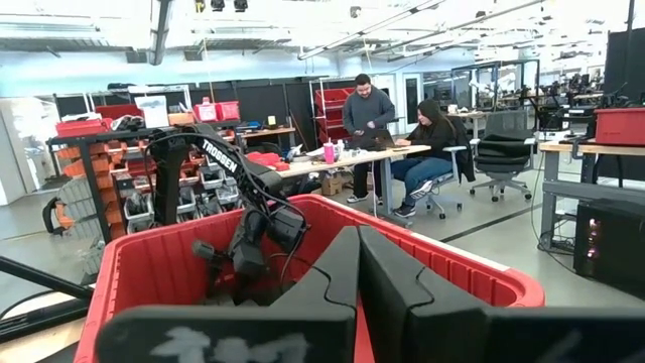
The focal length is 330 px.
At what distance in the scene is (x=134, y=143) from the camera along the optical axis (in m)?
2.382

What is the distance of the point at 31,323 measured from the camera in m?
0.714

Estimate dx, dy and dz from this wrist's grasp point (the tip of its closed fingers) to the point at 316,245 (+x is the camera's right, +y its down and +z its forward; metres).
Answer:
(-0.027, 0.129, 0.672)

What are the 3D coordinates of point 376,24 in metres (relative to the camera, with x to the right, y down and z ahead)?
(0.858, -2.588, 5.283)

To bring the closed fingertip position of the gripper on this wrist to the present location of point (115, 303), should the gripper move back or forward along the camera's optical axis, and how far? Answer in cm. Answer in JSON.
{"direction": "forward", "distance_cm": 29.5}

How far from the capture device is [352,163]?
276.0cm

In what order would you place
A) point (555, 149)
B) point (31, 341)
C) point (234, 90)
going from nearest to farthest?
point (31, 341)
point (555, 149)
point (234, 90)

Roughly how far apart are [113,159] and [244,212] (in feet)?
7.300

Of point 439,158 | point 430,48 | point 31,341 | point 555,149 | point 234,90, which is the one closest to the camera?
point 31,341

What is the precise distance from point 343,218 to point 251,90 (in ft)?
15.457

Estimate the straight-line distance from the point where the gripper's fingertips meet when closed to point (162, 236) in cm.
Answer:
62.1

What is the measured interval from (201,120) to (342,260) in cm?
245.4

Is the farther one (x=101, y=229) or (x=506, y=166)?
(x=506, y=166)

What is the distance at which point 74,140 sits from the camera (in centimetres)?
228.0

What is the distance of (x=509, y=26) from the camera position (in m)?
5.509

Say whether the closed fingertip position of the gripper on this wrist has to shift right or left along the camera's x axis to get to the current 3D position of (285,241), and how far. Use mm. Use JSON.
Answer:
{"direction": "left", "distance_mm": 86}

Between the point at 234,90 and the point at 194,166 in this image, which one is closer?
the point at 194,166

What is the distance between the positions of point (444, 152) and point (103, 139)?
3047 mm

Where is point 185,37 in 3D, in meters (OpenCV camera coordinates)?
(-2.143, -2.273, 5.043)

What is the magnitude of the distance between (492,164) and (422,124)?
3.041 ft

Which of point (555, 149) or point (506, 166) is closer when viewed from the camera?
point (555, 149)

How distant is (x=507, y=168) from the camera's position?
11.689 ft

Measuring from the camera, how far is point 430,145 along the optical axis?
334.3 centimetres

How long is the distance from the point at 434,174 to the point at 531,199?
1.305m

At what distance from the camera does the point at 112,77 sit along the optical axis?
5.139 meters

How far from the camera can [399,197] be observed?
3.839m

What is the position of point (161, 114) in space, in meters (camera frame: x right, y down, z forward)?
(-1.133, -0.486, 2.271)
